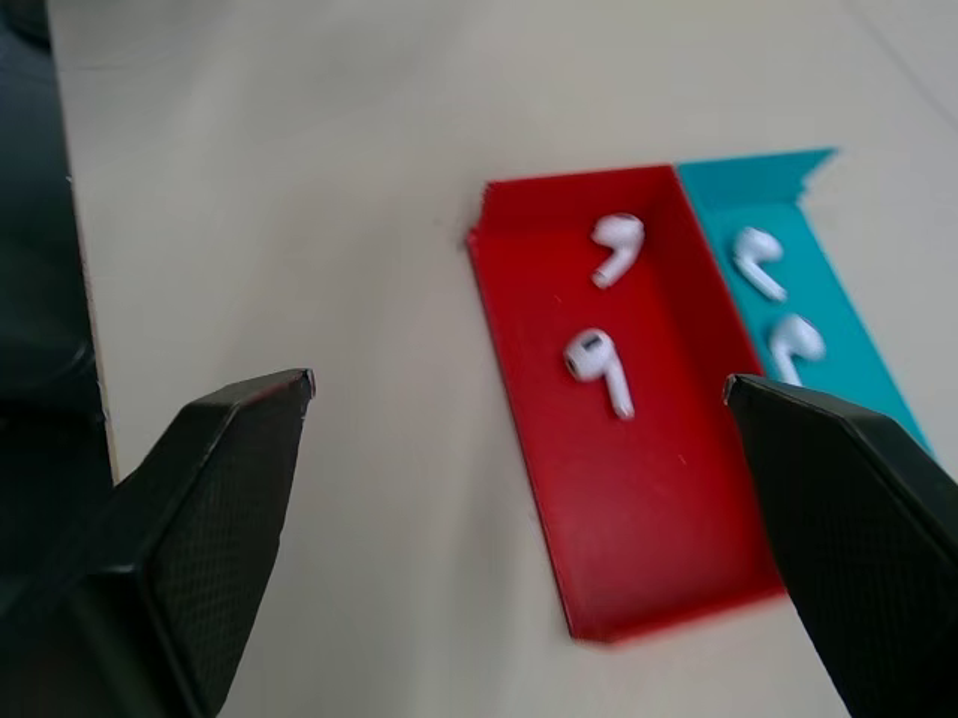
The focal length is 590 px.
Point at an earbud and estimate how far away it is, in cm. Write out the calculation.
Position in the image: (620, 232)
Opposite edges: (618, 214), (618, 278)
Span in the image = 278 - 214 = 64 px
True span: about 2.9 cm
Depth = focal length * true span / span in the image = 590 * 2.9 / 64 = 26.7 cm
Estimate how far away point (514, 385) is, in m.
0.243
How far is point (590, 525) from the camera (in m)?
0.224
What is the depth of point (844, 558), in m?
0.068
